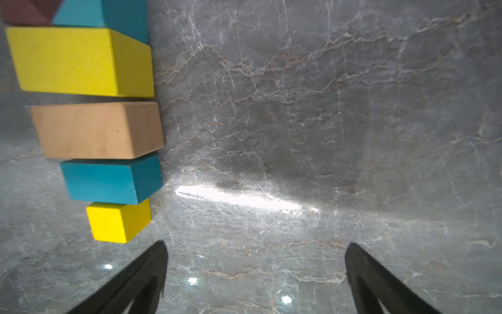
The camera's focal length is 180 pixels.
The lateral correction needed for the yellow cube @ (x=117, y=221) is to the left.
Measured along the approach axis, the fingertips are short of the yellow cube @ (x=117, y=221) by 2.3 cm.
